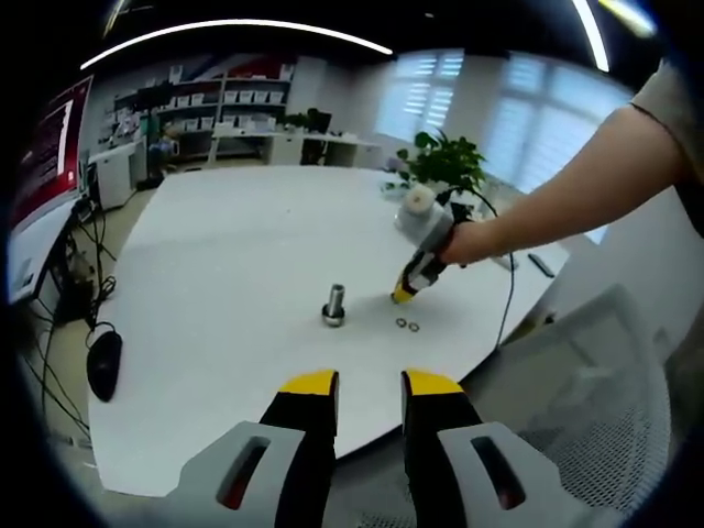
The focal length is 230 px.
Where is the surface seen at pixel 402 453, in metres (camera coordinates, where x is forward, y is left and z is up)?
(0.215, -0.042, -0.224)

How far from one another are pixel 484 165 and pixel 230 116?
5381 millimetres

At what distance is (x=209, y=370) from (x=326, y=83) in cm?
634.1

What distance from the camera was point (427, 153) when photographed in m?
0.94

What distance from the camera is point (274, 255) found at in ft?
1.51

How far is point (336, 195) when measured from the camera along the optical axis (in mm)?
850

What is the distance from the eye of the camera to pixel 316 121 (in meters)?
3.52

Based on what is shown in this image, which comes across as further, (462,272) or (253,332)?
(462,272)

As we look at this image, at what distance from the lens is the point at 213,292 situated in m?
0.34

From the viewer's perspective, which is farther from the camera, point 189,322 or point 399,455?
point 189,322

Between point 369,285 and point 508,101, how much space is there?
306.1 centimetres

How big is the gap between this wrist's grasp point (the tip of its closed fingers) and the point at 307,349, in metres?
0.21

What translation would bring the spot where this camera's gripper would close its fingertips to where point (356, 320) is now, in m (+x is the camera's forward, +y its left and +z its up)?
(0.247, 0.014, -0.034)

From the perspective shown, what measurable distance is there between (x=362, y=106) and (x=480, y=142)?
3199 mm

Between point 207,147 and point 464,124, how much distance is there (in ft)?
17.58

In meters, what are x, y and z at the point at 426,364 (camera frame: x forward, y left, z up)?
(0.327, -0.089, -0.146)

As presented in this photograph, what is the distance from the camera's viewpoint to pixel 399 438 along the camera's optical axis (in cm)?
23.1

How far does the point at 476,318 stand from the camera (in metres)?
0.45

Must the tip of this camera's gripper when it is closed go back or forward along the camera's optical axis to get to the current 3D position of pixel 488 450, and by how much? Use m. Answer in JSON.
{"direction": "back", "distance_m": 0.076}

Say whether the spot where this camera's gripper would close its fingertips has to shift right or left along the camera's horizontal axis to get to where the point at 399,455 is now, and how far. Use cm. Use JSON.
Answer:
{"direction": "right", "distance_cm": 4.1}

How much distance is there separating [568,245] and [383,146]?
3517 mm

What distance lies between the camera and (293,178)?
36.48 inches

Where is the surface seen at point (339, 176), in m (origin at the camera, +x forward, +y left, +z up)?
(1.113, 0.142, 0.465)

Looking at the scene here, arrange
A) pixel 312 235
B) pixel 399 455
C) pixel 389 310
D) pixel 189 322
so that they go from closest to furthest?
pixel 399 455, pixel 189 322, pixel 389 310, pixel 312 235

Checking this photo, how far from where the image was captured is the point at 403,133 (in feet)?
11.60

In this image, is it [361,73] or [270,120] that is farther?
[361,73]

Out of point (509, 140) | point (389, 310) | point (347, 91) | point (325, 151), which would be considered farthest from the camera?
point (347, 91)
